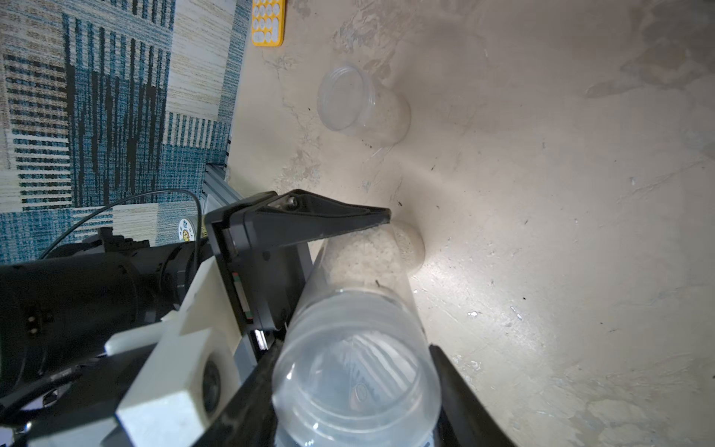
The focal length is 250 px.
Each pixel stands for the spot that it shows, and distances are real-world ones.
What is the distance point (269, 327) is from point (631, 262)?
335 mm

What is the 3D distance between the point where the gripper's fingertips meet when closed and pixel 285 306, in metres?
0.083

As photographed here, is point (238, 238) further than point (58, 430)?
Yes

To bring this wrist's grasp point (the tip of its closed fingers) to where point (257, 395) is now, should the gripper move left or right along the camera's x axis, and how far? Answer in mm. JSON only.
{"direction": "left", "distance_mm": 28}

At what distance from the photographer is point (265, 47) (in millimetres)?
487

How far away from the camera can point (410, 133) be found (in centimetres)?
35.0

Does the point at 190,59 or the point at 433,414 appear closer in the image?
the point at 433,414

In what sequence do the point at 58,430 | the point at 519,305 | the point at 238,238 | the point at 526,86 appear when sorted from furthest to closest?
the point at 519,305, the point at 526,86, the point at 238,238, the point at 58,430

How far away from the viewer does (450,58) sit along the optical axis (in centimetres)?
31.0

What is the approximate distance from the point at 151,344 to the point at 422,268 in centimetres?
32.1

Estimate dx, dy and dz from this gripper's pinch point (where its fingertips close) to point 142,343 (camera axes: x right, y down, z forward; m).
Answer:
(-0.083, -0.006, 0.003)

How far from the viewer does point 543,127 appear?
0.880ft

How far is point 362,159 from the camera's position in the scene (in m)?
0.398

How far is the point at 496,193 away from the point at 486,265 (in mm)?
84

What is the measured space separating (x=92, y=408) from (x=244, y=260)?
0.078 metres

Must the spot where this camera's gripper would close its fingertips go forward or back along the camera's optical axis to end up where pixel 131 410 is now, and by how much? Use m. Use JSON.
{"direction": "back", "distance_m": 0.023}

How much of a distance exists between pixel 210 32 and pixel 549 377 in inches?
31.25

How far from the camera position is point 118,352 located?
9.7cm

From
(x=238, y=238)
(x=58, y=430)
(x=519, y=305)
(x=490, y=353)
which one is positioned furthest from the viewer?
(x=490, y=353)

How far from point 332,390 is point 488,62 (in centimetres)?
34.4

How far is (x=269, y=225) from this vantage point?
14.1 centimetres

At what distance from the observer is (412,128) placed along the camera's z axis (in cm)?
34.7

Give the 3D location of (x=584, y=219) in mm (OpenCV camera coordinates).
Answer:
(239, -2, 259)

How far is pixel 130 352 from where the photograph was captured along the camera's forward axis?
0.314 ft

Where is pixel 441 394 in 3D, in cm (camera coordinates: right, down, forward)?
(2.7, 4.9, 7.6)

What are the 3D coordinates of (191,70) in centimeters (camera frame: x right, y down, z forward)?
(-34.7, -30.1, 53.8)

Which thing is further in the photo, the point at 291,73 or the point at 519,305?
the point at 291,73
